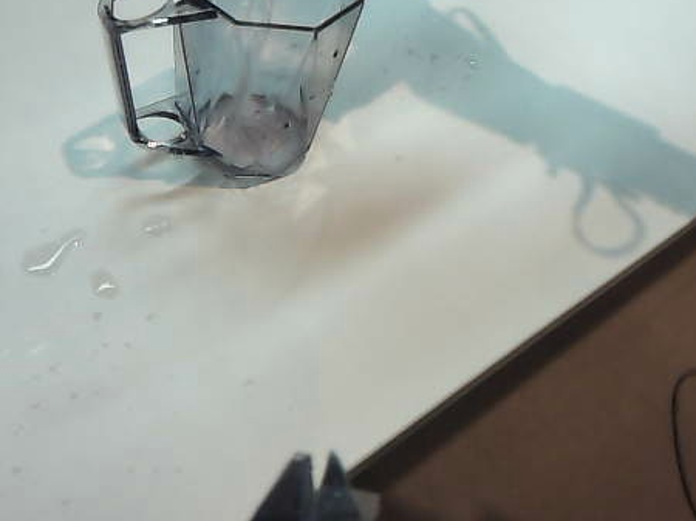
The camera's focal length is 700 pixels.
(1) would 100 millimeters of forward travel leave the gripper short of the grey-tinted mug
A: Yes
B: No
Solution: A
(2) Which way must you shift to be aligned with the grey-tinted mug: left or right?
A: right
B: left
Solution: B
